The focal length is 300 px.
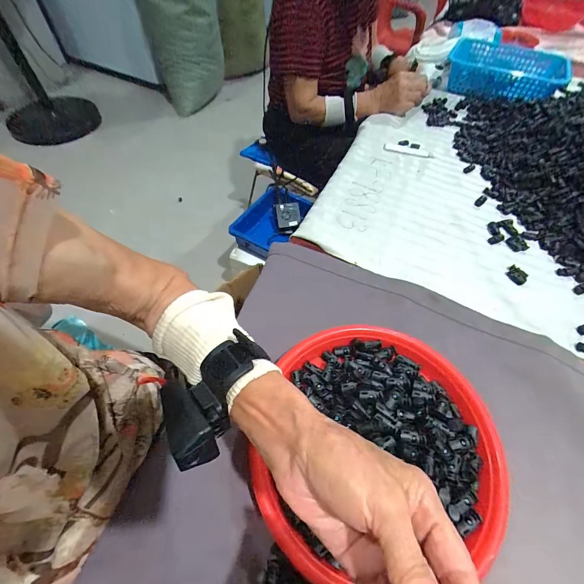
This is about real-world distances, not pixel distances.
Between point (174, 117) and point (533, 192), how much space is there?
61.98 inches

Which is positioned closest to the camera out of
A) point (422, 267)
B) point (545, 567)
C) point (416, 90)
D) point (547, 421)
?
point (545, 567)

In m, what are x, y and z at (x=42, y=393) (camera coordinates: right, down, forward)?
(-0.163, 0.066, 0.196)

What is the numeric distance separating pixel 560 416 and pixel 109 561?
1.601 feet

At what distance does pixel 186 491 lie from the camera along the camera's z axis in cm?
29.9

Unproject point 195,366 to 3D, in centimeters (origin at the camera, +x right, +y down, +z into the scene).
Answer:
(-8.2, 6.3, 25.5)

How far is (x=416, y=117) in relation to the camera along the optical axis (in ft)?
2.57

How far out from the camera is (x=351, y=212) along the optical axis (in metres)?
0.55

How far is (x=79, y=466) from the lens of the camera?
0.24 m

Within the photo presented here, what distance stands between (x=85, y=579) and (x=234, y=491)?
139 millimetres

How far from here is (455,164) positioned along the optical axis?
65.3 cm

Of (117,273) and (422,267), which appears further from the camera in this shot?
(422,267)

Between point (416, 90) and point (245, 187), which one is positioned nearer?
point (416, 90)

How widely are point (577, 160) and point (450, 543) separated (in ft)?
2.41

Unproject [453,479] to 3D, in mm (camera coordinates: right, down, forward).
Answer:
(160, 186, 298)

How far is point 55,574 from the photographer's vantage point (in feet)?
0.79

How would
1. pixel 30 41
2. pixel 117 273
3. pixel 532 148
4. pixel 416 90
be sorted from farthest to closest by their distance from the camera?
pixel 30 41 > pixel 416 90 > pixel 532 148 > pixel 117 273

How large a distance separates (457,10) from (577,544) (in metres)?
1.76

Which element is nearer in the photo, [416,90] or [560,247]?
[560,247]

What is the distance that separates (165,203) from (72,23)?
1.04 m

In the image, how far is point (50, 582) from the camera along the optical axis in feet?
0.78

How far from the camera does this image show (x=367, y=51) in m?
0.85

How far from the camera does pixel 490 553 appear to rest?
0.887 feet
